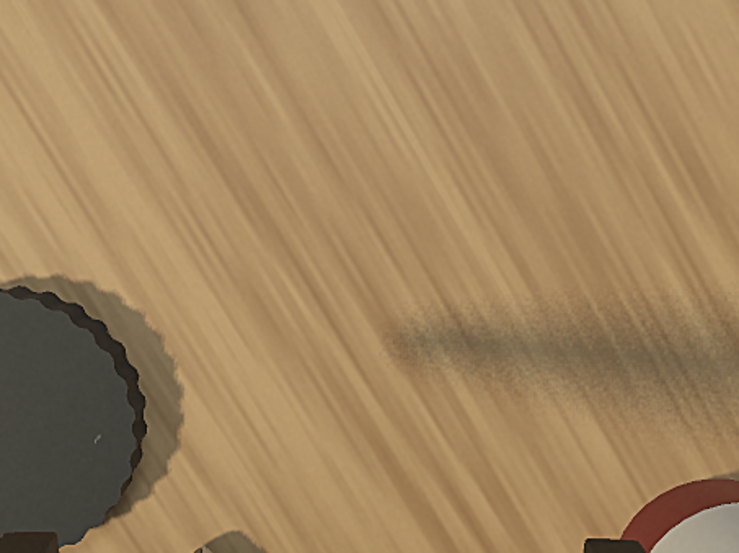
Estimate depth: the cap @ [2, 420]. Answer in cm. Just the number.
19

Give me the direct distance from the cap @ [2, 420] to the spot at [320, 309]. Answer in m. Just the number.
0.07

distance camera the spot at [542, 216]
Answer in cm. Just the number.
20

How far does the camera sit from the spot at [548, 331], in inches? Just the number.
8

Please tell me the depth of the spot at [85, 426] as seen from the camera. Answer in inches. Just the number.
7

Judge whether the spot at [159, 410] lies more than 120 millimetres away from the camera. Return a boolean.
true

